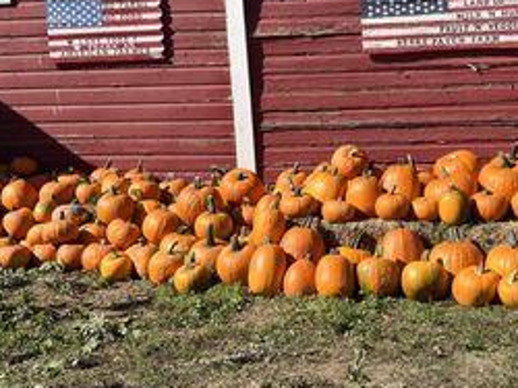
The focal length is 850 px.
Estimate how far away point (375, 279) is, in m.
5.12
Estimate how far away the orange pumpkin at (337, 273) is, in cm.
515.2
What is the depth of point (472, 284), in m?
4.92
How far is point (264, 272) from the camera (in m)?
5.30
